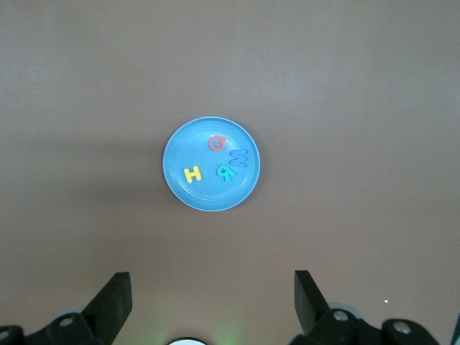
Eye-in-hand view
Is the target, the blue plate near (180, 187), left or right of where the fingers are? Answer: left
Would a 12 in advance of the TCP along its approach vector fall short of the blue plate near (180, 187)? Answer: yes
